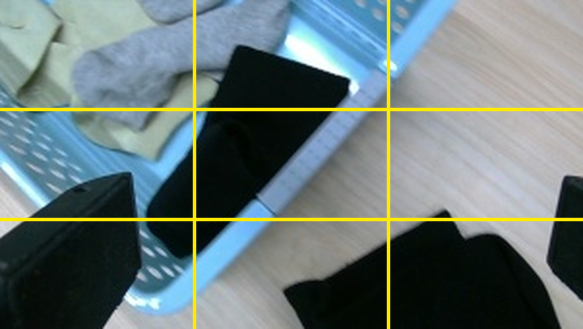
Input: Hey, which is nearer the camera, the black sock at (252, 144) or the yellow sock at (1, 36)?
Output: The black sock.
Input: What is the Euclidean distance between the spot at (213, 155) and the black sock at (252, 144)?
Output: About 0.8 inches.
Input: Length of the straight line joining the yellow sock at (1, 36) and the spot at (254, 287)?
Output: About 9.6 inches.
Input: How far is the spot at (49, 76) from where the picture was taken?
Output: About 11.4 inches.
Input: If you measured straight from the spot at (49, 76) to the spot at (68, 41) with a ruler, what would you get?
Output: About 1.1 inches.
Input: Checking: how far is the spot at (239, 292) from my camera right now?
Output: About 9.8 inches.
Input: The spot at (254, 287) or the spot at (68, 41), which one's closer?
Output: The spot at (254, 287).
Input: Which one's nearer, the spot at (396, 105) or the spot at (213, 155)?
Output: The spot at (213, 155).
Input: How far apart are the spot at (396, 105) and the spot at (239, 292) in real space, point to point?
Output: About 6.0 inches.
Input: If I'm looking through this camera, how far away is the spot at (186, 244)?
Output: About 9.5 inches.
